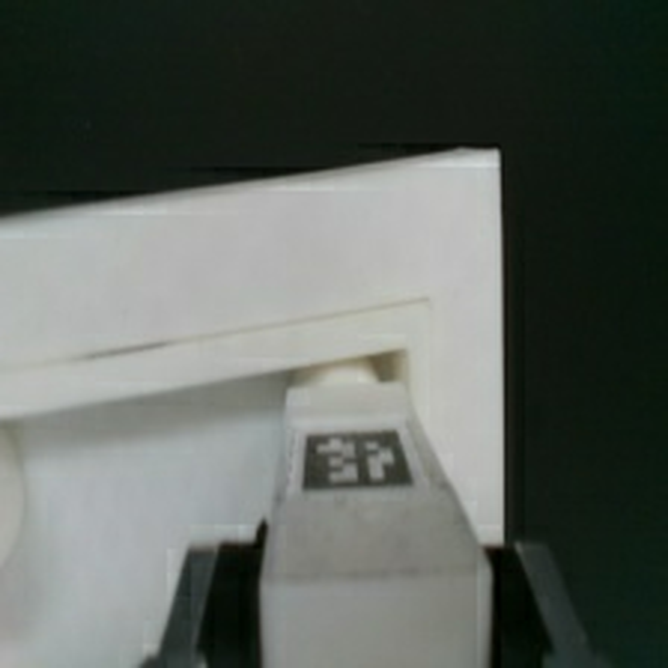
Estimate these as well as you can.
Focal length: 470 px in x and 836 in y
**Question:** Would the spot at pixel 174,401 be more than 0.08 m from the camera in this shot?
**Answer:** Yes.

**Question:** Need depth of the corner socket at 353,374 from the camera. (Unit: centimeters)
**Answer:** About 13.2 cm.

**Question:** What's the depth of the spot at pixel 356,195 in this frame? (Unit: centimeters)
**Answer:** About 12.4 cm.

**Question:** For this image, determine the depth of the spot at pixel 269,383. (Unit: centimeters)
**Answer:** About 15.5 cm.

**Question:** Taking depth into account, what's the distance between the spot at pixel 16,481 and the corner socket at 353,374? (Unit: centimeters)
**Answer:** About 10.7 cm.

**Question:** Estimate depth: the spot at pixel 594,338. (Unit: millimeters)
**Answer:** About 166 mm.

